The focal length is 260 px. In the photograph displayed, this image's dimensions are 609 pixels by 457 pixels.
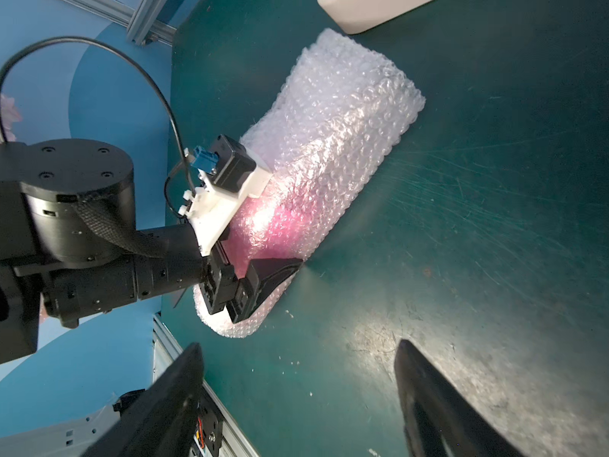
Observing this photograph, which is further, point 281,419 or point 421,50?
point 281,419

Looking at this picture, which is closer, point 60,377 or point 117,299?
point 117,299

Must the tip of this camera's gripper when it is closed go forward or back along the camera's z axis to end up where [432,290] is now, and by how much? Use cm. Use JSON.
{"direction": "forward", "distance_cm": 10.6}

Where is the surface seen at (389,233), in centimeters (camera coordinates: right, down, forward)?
(7.3, 0.4, 22.6)

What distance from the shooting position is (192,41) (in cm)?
54.0

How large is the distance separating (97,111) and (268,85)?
19.76 inches

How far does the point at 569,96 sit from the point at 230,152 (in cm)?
21.3

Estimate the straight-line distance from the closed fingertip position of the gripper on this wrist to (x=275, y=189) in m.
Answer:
0.148

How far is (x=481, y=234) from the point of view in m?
0.182

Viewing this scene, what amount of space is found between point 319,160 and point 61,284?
0.207 m

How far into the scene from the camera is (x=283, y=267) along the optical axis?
0.834ft

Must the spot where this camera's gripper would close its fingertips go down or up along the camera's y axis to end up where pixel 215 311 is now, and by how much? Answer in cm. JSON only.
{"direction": "down", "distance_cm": 2.4}

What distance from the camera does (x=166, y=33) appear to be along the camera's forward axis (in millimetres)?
620

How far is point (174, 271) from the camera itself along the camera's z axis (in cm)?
22.0

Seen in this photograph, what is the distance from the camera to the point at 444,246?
198mm

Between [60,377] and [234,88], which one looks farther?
[60,377]

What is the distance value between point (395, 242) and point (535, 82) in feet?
0.427

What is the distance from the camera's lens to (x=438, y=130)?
0.653 feet

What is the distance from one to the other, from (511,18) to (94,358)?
94.8 cm

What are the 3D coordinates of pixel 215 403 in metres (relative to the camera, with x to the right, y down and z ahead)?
(-0.155, 0.280, 0.443)

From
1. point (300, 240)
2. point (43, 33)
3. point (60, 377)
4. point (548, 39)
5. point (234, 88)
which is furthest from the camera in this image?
point (60, 377)

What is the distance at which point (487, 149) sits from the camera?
17.9cm

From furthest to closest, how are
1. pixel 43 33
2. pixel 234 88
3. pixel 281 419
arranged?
pixel 43 33
pixel 234 88
pixel 281 419

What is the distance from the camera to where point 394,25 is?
22.2 cm

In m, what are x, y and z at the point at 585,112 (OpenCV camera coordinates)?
(0.156, -0.060, 0.148)

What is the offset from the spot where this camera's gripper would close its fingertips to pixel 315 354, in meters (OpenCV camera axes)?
(0.016, 0.080, 0.189)

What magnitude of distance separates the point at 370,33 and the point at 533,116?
0.151 metres
